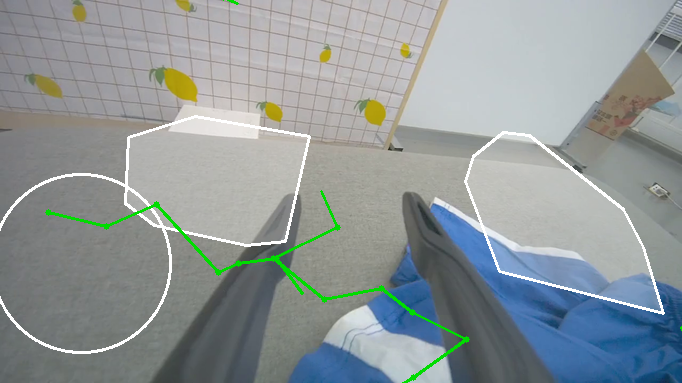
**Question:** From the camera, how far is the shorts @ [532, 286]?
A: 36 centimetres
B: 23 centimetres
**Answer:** B: 23 centimetres

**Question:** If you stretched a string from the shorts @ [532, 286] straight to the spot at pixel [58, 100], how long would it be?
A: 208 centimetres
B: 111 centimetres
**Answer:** B: 111 centimetres

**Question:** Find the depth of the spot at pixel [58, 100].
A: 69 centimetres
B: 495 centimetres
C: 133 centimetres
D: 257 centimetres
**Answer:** A: 69 centimetres

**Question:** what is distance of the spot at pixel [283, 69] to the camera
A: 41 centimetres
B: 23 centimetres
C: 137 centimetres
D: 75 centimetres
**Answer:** D: 75 centimetres

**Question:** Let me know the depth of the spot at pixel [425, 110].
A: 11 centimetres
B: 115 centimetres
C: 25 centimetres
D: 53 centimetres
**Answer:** B: 115 centimetres

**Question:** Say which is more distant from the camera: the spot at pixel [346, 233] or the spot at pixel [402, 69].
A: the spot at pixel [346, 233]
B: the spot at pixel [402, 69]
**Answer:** B: the spot at pixel [402, 69]

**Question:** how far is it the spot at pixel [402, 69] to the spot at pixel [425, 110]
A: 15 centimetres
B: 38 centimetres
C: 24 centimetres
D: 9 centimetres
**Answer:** B: 38 centimetres

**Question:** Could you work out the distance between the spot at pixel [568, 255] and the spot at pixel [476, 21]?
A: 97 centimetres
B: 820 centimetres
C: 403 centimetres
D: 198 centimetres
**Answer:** A: 97 centimetres

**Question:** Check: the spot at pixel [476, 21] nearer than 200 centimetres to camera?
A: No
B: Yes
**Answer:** B: Yes

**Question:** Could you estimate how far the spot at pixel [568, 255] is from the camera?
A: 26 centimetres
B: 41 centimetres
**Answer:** A: 26 centimetres

